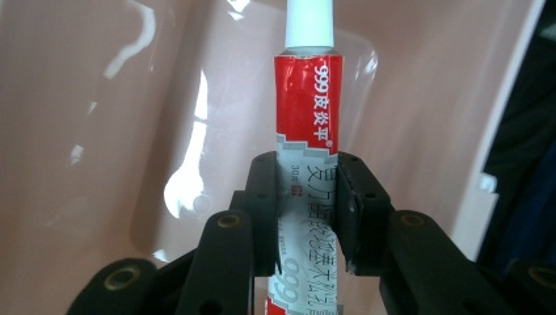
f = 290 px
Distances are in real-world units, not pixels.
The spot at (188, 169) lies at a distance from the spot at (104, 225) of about 0.071 metres.
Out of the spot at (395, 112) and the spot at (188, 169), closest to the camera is the spot at (395, 112).
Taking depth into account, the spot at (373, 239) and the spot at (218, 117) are 0.160 metres apart.
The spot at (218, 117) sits 0.211 metres from the camera.
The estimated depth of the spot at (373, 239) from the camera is 0.076 metres.
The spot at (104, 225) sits 0.205 metres from the camera.
